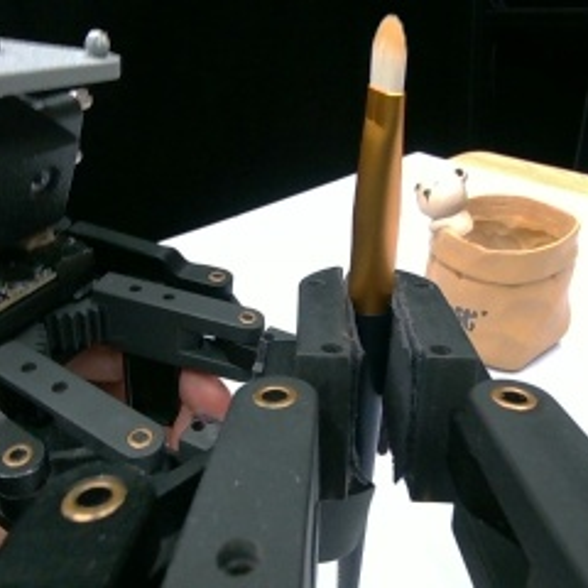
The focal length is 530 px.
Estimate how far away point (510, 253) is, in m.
0.257
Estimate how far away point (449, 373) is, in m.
0.074
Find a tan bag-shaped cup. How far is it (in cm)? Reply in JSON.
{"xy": [501, 270], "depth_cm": 26.3}
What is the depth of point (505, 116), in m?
1.441
